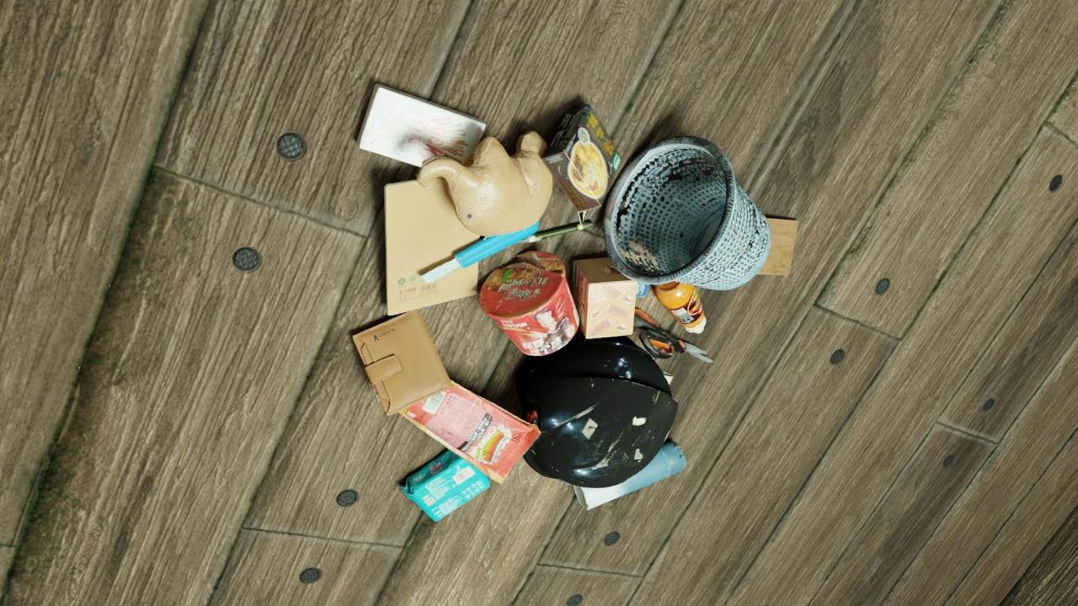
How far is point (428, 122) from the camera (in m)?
1.025
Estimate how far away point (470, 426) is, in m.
1.161
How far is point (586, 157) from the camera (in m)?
1.081
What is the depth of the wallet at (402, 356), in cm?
114.3
